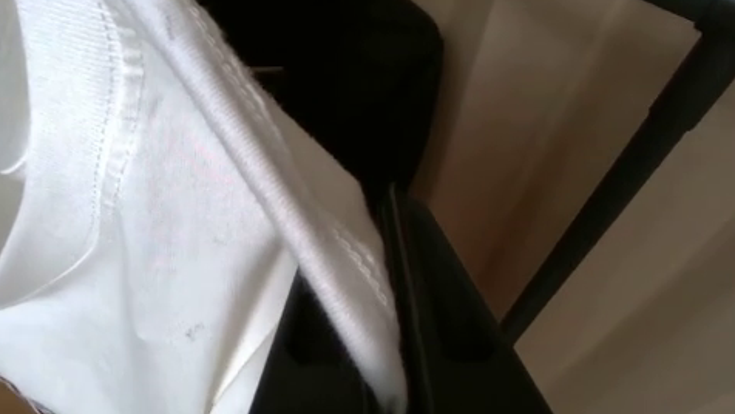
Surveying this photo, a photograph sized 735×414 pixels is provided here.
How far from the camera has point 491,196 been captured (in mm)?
712

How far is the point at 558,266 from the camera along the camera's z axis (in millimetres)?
336

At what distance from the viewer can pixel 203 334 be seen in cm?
14.6

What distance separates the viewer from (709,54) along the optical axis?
0.758ft

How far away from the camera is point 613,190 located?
289 millimetres

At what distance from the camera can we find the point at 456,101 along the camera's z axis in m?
0.67
